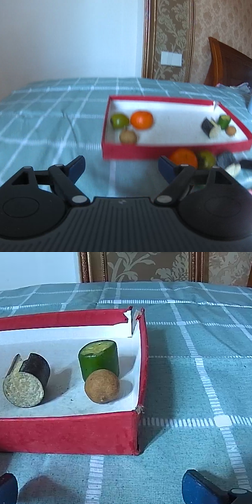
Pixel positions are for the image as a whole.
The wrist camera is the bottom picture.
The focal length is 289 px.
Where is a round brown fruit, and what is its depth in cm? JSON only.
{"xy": [102, 385], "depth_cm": 21.3}
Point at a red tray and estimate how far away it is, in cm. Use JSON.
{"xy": [41, 432], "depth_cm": 16.9}
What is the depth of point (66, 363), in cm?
28.4
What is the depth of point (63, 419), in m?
0.16
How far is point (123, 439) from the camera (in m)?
0.17
